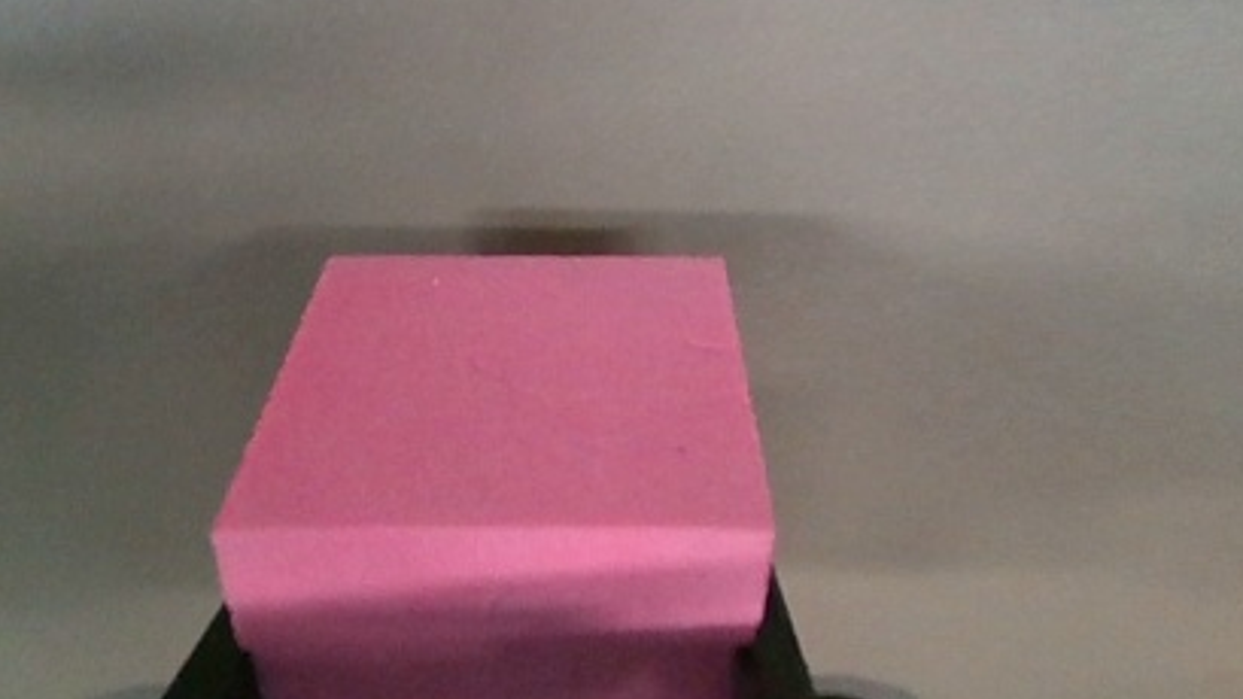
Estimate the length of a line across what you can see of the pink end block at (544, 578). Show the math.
Physical size ~ 5.9 cm
Opposite edges: (223, 578), (767, 578)
Apparent size = 767 - 223 = 544 px
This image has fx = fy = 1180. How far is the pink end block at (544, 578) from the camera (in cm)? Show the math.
Depth = focal length * physical size / apparent size = 1180 * 5.9 / 544 = 12.8 cm
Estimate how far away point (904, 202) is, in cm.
19.8
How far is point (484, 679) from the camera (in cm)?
13.2
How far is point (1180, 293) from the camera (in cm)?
20.1
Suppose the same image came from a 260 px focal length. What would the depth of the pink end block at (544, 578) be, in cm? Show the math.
Depth = focal length * physical size / apparent size = 260 * 5.9 / 544 = 2.8 cm
